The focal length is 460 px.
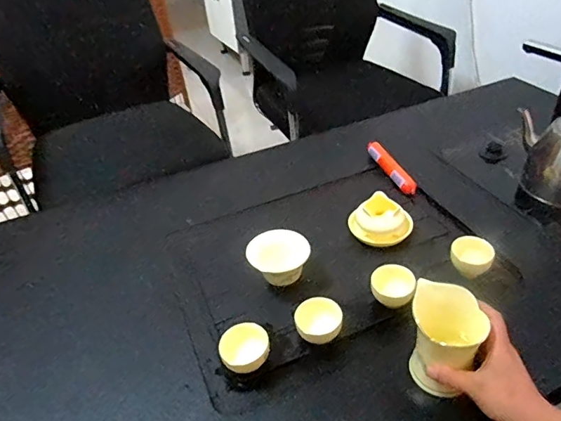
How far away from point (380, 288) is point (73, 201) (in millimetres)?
741

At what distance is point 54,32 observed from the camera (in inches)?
58.82

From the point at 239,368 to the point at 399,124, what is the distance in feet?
2.19

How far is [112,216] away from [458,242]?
0.66 meters

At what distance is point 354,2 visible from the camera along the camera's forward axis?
1606 millimetres

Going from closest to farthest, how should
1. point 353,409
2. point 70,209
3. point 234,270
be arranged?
point 353,409 → point 234,270 → point 70,209

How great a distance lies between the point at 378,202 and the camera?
733 mm

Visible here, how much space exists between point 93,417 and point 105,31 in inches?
53.90

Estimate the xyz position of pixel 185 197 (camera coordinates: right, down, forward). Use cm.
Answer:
(-18.7, -2.6, 92.6)

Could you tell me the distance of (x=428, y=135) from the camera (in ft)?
3.19

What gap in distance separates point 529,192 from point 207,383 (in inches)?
23.84

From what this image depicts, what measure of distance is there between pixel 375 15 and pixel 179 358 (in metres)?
1.41

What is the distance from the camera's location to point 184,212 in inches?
34.83

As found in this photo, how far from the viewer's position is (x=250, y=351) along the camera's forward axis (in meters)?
0.55

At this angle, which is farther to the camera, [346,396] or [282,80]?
[282,80]

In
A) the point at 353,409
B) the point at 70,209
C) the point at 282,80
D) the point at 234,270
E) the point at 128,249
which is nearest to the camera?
the point at 353,409

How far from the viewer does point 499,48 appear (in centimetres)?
139.4

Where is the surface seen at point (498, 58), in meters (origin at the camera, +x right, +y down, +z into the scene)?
(0.701, -0.483, 1.421)

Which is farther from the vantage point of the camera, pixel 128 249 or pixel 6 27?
pixel 6 27

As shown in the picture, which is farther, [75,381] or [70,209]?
[70,209]

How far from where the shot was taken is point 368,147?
0.94m

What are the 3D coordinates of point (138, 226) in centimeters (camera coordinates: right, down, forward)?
(-26.3, 3.1, 87.6)

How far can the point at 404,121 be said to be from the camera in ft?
3.28
